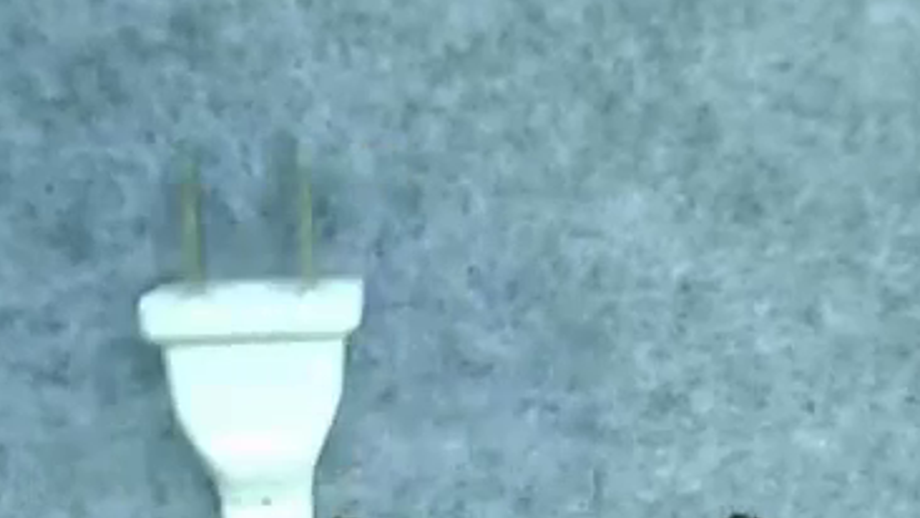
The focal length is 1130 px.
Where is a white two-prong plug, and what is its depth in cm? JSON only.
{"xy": [250, 345], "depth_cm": 13.5}
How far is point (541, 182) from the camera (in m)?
0.133
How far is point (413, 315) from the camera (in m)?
0.136
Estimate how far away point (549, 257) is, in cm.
13.5
